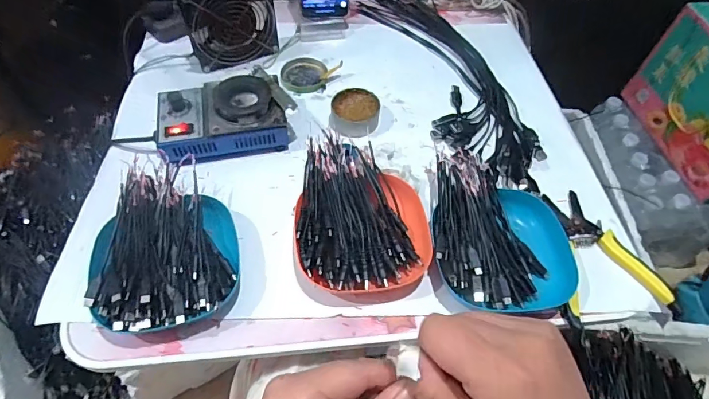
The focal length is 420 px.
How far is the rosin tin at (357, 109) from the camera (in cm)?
55.9
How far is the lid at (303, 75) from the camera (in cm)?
62.0
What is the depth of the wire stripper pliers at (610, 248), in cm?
46.0
